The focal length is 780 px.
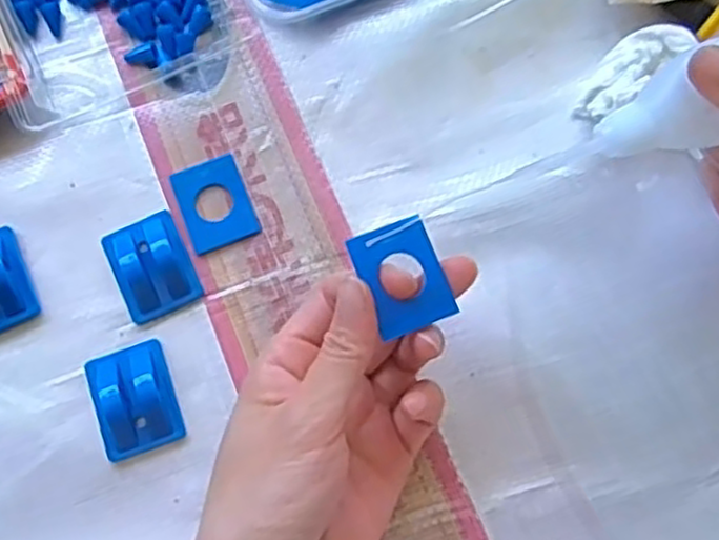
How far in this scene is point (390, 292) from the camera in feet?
0.982

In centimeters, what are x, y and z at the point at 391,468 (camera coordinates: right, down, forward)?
(1.1, 7.7, 31.9)

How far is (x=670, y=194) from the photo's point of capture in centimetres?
37.3

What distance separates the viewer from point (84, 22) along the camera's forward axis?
377 mm

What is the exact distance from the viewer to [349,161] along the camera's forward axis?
368mm

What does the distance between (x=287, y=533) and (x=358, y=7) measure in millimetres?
251

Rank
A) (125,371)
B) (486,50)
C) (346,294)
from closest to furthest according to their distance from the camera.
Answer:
(346,294)
(125,371)
(486,50)

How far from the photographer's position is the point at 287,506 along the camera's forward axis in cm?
27.2

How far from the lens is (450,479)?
34.0 cm

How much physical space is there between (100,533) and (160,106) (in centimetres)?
19.3

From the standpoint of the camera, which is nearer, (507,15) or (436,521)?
(436,521)

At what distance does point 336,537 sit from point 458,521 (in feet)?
0.200

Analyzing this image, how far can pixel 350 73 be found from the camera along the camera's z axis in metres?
0.378

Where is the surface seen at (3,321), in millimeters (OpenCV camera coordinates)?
(-159, 22, 339)

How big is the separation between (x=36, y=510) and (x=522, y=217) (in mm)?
247

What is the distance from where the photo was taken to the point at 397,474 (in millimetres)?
319

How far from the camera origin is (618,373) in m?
0.356

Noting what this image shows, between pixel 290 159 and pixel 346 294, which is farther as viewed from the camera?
pixel 290 159

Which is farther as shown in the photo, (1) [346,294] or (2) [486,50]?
(2) [486,50]

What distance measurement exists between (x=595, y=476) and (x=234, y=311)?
0.166m

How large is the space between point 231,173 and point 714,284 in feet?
0.740

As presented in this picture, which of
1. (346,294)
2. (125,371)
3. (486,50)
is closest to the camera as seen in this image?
(346,294)

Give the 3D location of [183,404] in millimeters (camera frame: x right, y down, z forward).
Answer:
(-78, 57, 342)
